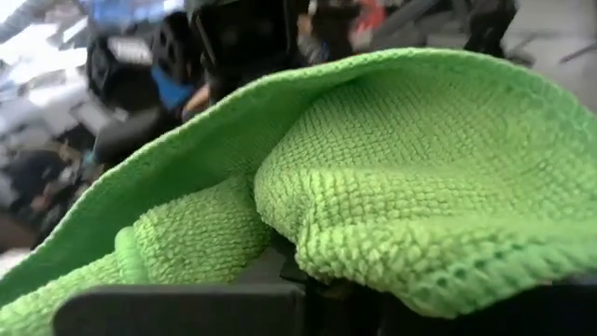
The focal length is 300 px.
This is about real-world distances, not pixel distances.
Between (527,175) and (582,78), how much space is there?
2.08 metres

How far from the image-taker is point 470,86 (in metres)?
0.08

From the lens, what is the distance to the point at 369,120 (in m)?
0.09

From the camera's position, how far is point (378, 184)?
0.07 metres

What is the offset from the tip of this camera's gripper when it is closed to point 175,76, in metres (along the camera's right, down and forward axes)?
(-0.114, -0.098, 0.142)

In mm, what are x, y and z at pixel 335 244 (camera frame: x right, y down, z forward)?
(7, 14, 59)

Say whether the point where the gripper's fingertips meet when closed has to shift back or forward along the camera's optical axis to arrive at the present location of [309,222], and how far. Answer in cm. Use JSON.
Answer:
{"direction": "back", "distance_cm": 4.1}

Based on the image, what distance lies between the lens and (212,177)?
0.11 meters

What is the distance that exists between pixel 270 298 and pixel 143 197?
0.287 feet

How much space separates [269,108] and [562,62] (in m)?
2.31

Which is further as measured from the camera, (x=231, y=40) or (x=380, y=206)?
(x=231, y=40)

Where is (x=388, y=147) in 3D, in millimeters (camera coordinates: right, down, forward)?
(24, -7, 83)

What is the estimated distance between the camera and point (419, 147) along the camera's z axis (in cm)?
8.2

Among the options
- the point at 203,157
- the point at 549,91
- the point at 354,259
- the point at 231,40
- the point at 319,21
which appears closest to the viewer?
the point at 354,259

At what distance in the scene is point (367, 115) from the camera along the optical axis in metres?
0.09

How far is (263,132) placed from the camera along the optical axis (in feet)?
0.32

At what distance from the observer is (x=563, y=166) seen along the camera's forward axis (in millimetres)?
72

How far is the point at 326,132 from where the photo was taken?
0.09 m

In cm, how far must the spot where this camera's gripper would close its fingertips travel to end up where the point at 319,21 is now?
45.9

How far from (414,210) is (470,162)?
0.03 m

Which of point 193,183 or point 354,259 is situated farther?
point 193,183

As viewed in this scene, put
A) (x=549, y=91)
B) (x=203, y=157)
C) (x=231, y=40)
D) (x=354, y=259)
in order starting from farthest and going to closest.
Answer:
(x=231, y=40) > (x=203, y=157) > (x=549, y=91) > (x=354, y=259)

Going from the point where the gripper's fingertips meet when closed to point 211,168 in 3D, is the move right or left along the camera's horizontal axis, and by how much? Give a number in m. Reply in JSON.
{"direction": "left", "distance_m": 0.041}

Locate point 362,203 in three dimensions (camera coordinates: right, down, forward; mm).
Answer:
(14, 7, 68)

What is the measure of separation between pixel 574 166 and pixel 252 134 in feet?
0.28

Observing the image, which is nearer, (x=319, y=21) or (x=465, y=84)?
(x=465, y=84)
